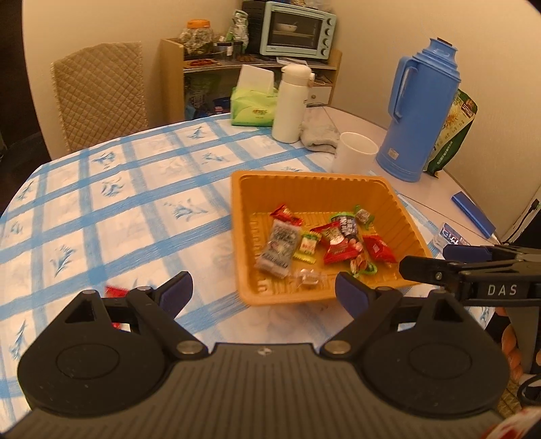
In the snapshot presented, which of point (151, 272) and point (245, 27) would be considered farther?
point (245, 27)

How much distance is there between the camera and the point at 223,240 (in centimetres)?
36.6

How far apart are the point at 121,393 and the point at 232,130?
62.4 cm

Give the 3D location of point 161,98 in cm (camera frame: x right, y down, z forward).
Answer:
(-57.1, -64.5, 122.1)

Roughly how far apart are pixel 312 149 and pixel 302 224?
243 mm

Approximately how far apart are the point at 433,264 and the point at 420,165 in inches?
19.16

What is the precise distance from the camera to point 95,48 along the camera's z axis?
2.357 feet

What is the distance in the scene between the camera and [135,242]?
0.341 meters

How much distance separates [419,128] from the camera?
47.1 centimetres

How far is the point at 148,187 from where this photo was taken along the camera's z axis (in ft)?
1.397

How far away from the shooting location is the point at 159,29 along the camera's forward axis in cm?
94.6

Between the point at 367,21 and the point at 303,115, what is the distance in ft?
3.161

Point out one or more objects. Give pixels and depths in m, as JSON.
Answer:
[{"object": "tablecloth", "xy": [118, 209], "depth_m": 0.380}]

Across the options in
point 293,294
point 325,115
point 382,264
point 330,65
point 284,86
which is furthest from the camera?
point 330,65

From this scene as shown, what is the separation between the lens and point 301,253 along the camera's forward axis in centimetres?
35.8

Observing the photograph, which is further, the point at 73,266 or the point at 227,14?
the point at 227,14

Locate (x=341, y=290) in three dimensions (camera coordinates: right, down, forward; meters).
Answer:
(0.042, 0.042, 0.130)

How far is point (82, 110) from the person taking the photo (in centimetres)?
84.5
